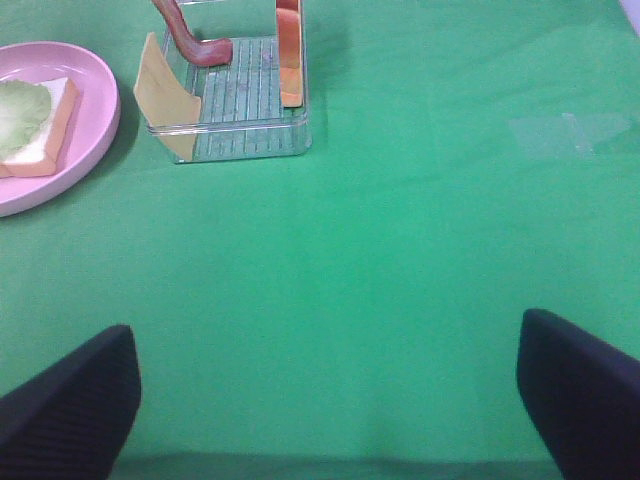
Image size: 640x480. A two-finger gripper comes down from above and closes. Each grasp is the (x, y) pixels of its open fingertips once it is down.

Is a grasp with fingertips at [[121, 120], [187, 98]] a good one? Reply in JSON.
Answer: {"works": true}

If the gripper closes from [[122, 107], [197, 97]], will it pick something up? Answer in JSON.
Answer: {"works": true}

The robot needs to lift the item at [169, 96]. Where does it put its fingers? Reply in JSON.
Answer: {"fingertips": [[206, 119], [212, 172]]}

